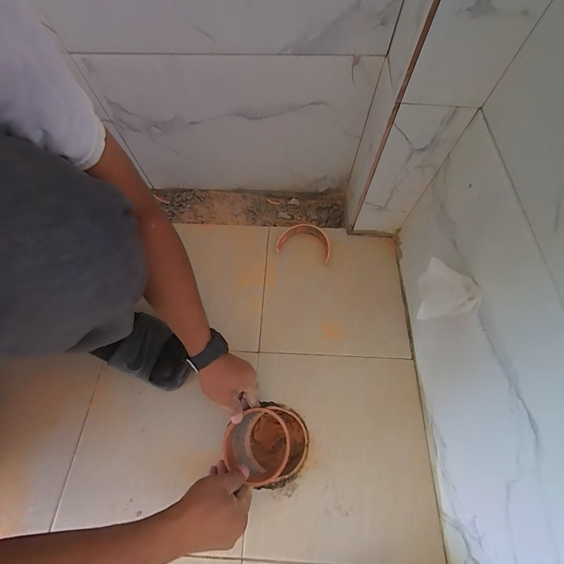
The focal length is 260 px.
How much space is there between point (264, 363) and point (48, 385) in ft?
1.33

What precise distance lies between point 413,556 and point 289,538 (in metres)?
0.18

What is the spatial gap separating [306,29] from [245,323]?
455mm

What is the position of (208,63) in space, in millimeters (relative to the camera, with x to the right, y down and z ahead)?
(-106, -317, 381)

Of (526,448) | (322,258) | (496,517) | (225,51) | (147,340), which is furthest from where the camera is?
(322,258)

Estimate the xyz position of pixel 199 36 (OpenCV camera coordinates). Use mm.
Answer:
(-110, -327, 350)

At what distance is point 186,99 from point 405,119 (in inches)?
13.96

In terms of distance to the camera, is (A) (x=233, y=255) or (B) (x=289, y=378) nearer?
(B) (x=289, y=378)

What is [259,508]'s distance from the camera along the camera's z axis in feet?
1.35

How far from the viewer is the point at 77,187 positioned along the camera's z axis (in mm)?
180

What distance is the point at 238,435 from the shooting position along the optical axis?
0.48 meters

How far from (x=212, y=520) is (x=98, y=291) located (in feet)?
1.03

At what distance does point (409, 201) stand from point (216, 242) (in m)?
0.40

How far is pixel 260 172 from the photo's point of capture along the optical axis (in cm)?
60.1

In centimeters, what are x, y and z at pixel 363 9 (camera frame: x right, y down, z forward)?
(10.2, -33.9, 32.7)

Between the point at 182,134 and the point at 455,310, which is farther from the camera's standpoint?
the point at 182,134

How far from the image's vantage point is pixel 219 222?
0.66m

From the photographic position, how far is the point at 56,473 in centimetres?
43.1

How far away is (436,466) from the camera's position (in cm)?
40.9

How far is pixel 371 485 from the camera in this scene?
42.0 cm

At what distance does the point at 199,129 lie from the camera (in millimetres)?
500

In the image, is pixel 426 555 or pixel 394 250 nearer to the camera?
pixel 426 555

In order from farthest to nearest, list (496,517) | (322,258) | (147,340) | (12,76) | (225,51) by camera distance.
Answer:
(322,258) > (147,340) > (225,51) > (496,517) > (12,76)
